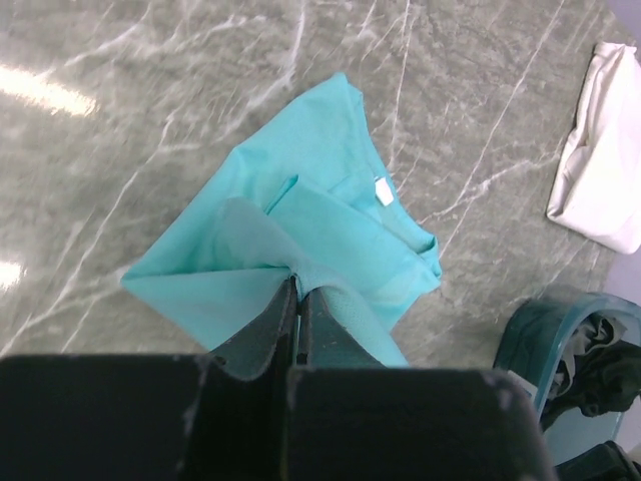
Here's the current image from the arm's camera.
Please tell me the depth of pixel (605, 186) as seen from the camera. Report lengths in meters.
0.507 m
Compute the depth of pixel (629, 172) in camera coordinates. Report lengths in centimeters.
52.8 cm
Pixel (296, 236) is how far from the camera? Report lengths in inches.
13.4 in
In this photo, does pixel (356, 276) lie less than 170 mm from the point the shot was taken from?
no
